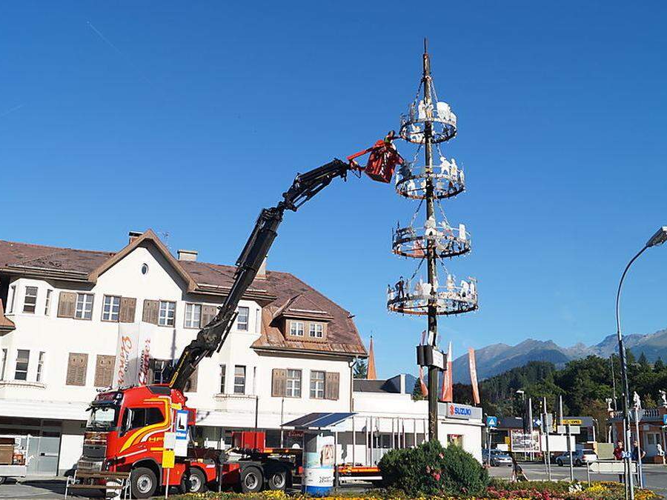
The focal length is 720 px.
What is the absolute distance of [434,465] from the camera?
22.9 m

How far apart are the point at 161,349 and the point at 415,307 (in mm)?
15203

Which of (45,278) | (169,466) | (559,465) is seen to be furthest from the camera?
(559,465)

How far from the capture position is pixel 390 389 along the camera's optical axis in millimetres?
66578

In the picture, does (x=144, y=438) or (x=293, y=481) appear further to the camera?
(x=293, y=481)

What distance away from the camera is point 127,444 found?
75.3 ft

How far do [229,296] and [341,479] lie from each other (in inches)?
327

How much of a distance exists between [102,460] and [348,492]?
826 cm

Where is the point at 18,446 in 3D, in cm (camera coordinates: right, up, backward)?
(-1408, -879, -3182)

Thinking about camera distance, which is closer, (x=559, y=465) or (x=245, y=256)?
(x=245, y=256)

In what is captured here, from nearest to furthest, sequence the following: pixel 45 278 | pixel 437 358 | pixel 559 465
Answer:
pixel 437 358, pixel 45 278, pixel 559 465

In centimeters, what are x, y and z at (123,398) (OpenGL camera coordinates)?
(-692, -491, -2352)

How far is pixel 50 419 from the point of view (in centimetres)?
3393

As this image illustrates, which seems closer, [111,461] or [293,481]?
[111,461]

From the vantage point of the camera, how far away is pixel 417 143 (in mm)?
28590

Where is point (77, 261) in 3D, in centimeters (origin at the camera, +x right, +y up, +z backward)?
(-1387, -60, -3861)

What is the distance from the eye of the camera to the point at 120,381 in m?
35.3

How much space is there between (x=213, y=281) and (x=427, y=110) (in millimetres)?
17763

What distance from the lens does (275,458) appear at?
26.7m

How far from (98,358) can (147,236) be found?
675cm

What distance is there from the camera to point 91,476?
22037 millimetres

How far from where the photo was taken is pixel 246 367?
3828 cm

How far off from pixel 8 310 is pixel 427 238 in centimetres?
2119
